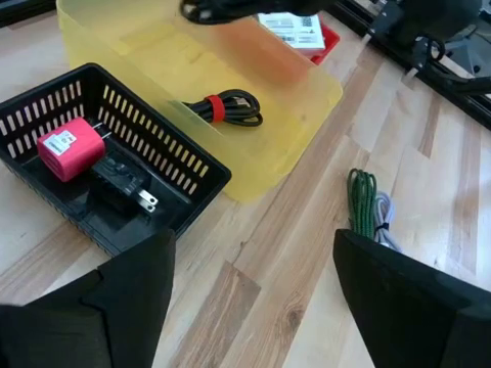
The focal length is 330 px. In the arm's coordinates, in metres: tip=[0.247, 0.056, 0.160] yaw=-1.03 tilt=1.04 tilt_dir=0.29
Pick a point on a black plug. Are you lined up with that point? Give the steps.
Black plug: at (120, 184)
Going straight down, the gripper lands at: (151, 345)
Error right in the picture ≈ -0.046 m
Error up in the picture ≈ 0.104 m
Picture right, in the arm's axes = (cos(yaw), sin(yaw)) = (cos(-1.03), sin(-1.03)) = (0.515, -0.857)
Picture up, in the arm's axes = (-sin(yaw), cos(yaw)) = (0.857, 0.515)
Move = error right × picture right + error up × picture up = -0.046 × (0.515, -0.857) + 0.104 × (0.857, 0.515) = (0.065, 0.093) m
New position = tip + move = (0.247, 0.056) + (0.065, 0.093) = (0.312, 0.149) m
Length of the move = √(0.065² + 0.093²) = 0.113 m
Lined up (within 0.02 m)? 0.113 ≥ 0.02, so no
